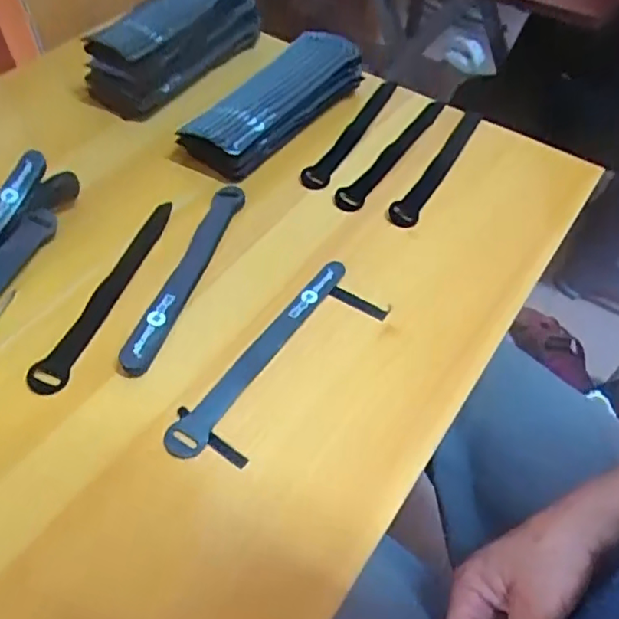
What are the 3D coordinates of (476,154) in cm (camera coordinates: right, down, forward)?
(16.4, -15.3, 57.2)

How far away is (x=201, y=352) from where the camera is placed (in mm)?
435

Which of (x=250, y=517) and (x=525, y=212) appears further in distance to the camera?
(x=525, y=212)

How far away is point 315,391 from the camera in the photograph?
1.345 feet

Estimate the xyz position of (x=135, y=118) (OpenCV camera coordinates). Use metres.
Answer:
(-0.180, -0.199, 0.604)

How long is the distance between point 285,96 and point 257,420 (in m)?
0.360

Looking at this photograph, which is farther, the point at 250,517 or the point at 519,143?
the point at 519,143

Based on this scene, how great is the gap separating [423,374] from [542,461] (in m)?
0.215

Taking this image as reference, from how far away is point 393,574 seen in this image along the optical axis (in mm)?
456

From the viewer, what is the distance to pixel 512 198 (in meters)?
0.536

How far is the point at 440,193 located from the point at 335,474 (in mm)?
282

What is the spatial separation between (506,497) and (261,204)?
1.183 ft

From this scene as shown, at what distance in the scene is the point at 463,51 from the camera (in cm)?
156.6

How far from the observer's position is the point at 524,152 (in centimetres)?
58.5

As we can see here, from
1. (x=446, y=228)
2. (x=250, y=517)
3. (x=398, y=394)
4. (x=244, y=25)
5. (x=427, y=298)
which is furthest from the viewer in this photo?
(x=244, y=25)

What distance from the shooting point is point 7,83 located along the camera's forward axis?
71.4 centimetres

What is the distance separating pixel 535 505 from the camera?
551 millimetres

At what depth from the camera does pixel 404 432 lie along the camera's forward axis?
39.9cm

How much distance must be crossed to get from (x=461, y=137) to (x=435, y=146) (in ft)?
0.090

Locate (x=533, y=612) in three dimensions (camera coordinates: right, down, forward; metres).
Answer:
(0.137, 0.185, 0.355)

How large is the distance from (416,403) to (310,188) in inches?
8.99

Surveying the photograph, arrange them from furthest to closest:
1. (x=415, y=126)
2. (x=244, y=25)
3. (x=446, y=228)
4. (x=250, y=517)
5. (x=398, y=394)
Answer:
(x=244, y=25)
(x=415, y=126)
(x=446, y=228)
(x=398, y=394)
(x=250, y=517)

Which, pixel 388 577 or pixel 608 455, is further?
pixel 608 455
